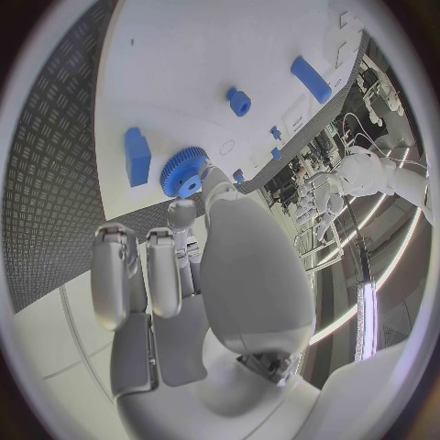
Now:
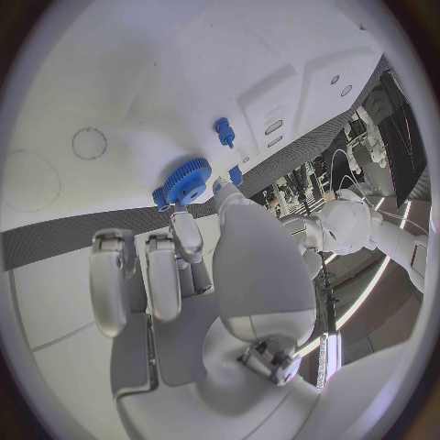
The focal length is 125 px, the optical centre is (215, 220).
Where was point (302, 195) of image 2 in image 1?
[326, 159]
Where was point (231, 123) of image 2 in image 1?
[277, 126]
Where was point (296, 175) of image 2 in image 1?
[318, 141]
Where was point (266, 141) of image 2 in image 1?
[293, 128]
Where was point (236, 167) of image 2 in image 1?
[276, 148]
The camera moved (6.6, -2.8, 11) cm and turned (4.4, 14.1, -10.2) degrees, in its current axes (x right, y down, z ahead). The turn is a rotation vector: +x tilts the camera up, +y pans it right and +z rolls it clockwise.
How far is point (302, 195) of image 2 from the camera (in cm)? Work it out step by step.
Match in image 1: (326, 159)
Lens distortion: too large to triangulate
Depth ~ 61.3 cm
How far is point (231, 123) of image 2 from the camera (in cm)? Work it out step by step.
Match in image 1: (277, 126)
Lens distortion: too large to triangulate
Depth ~ 9.7 cm
